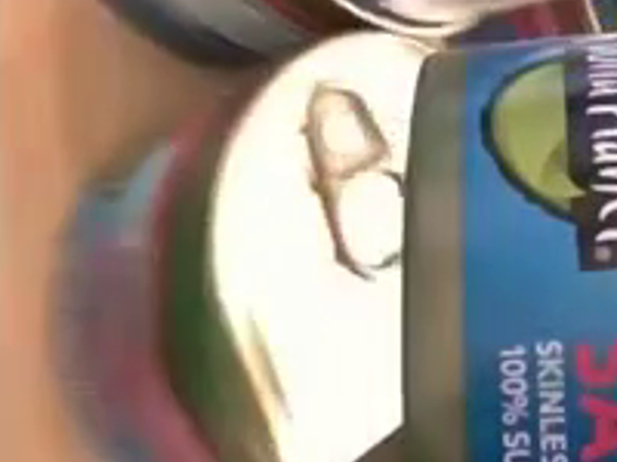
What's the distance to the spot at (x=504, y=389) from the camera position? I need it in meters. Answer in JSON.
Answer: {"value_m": 0.075}
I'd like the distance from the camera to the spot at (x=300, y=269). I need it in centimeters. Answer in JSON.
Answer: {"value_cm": 14.9}
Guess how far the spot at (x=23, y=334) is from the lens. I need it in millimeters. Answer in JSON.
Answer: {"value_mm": 166}
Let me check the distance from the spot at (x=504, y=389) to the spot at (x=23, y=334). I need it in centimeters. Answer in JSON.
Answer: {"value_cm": 10.7}
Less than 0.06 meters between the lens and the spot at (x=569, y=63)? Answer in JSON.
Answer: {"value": false}
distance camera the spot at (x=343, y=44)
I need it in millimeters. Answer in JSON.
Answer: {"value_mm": 162}
